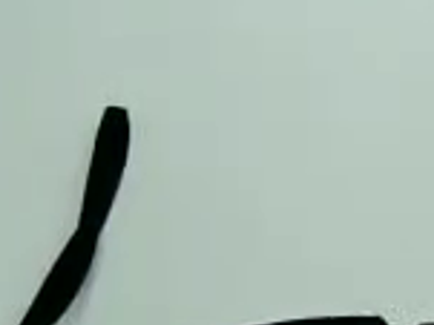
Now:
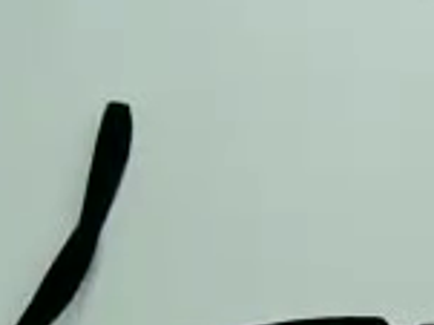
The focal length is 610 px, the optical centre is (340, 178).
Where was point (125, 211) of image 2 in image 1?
[124, 213]
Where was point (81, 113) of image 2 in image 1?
[79, 118]
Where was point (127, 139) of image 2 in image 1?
[125, 142]
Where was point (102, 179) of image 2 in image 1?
[100, 182]
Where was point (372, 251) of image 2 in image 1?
[372, 249]
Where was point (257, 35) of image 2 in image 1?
[255, 36]
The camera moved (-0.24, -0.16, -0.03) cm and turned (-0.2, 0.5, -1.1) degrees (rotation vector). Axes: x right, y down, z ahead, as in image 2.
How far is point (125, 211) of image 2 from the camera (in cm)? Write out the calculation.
In image 1: (124, 213)
Lens distortion: too large to triangulate
Depth by eye ≈ 21.5 cm
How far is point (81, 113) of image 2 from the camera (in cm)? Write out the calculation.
In image 1: (79, 118)
Lens distortion: too large to triangulate
Depth by eye ≈ 24.9 cm
